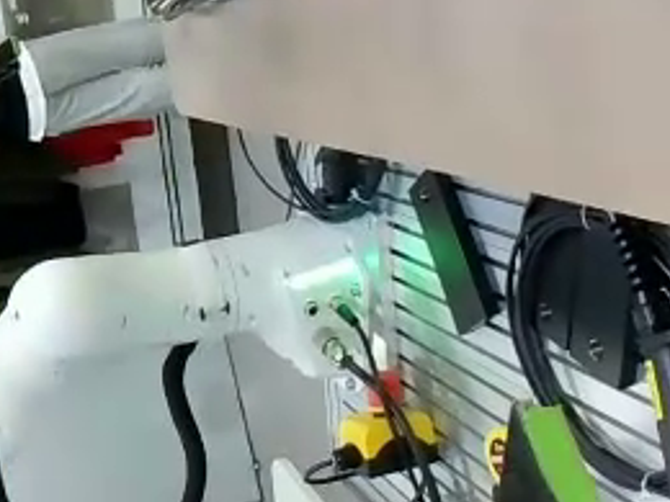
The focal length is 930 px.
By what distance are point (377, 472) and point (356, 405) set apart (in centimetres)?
10.4

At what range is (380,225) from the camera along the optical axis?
0.990 metres

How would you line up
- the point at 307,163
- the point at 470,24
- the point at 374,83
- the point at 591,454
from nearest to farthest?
the point at 470,24 < the point at 374,83 < the point at 591,454 < the point at 307,163

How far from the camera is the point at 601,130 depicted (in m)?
0.407

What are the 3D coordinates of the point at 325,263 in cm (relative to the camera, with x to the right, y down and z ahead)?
(-0.9, 1.4, 101.4)

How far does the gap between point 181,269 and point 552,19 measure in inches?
25.46

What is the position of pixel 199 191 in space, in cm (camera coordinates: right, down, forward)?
(-66.5, -29.0, 457.0)

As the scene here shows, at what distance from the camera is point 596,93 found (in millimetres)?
404

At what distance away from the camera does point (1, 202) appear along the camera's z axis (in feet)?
13.790

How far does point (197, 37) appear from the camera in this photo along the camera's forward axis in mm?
1000

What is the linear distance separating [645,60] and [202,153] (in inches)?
164.62

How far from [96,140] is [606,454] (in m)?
3.902

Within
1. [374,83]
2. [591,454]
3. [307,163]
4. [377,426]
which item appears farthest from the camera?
[307,163]

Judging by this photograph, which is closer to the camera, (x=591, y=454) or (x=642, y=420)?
(x=642, y=420)

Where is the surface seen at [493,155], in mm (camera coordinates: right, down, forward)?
(86, -50, 498)

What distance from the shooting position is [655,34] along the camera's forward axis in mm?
360

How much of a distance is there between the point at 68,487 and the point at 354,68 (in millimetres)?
4360

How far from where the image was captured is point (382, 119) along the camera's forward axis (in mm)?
615

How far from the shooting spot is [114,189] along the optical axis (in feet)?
14.663

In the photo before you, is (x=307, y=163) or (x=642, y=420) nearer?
(x=642, y=420)

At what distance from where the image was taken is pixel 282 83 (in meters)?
0.784

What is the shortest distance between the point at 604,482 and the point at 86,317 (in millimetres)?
534
